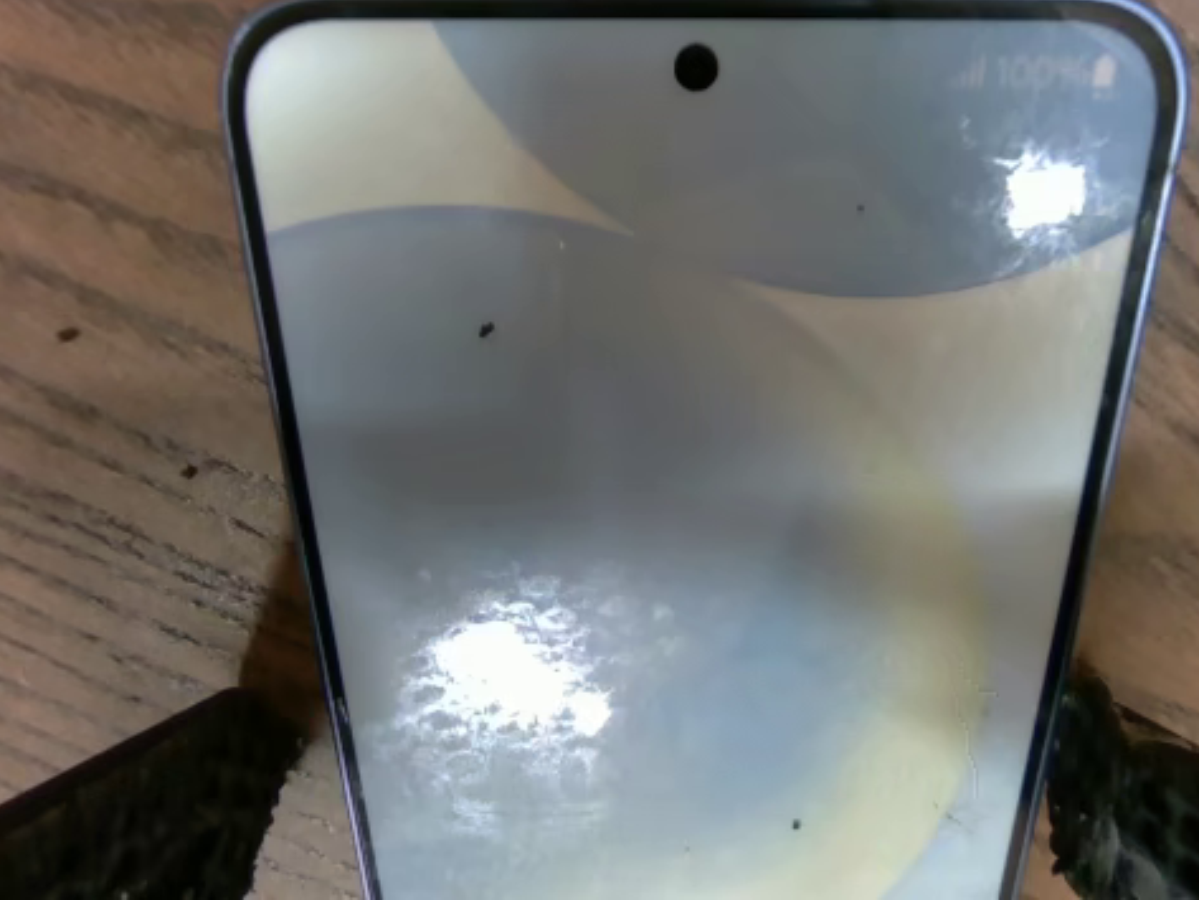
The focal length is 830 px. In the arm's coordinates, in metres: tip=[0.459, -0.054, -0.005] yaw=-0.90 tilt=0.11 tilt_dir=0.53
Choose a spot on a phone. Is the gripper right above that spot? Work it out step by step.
Phone: pixel (700, 254)
Where the gripper would land: (668, 736)
Offset right in the picture ≈ 0.002 m
Offset up in the picture ≈ 0.056 m
Picture right, in the arm's axes = (cos(yaw), sin(yaw)) = (cos(-0.90), sin(-0.90)) = (0.622, -0.783)
Picture up, in the arm's axes = (-sin(yaw), cos(yaw)) = (0.783, 0.622)
Move = offset right · picture right + offset up · picture up = 0.002 · (0.622, -0.783) + 0.056 · (0.783, 0.622) = (0.045, 0.033) m
Target = tip + move = (0.459, -0.054) + (0.045, 0.033) = (0.504, -0.021) m
Length of the move = √(0.045² + 0.033²) = 0.056 m
Lined up (within 0.02 m)? 0.056 ≥ 0.02, so no
